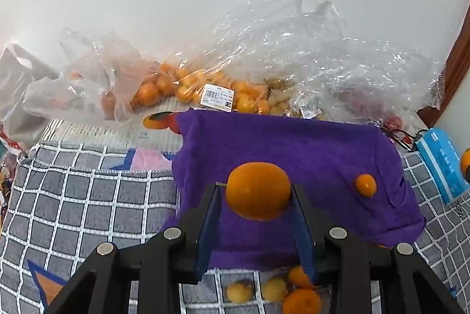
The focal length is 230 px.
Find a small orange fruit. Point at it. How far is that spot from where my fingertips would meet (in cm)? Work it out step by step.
Where the fingertips would meet: pixel (253, 191), depth ≈ 13.1 cm
Small orange fruit: pixel (258, 188), depth ≈ 10.6 cm
Ahead = object depth - fingertip depth = 10.6 - 13.1 = -2.5 cm
Right of the fingertips ≈ 0.2 cm
Down from the fingertips ≈ -0.8 cm
Distance = sqrt(ahead^2 + right^2 + down^2) = sqrt((-2.5)^2 + 0.2^2 + (-0.8)^2) = 2.6 cm
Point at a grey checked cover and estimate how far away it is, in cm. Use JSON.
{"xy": [68, 205], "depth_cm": 21.1}
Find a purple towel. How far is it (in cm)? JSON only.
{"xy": [323, 156], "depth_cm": 35.5}
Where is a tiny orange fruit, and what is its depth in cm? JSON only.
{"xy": [298, 277], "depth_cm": 20.1}
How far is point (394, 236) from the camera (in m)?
0.236
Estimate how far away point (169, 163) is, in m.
0.295
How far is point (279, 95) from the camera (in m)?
0.397
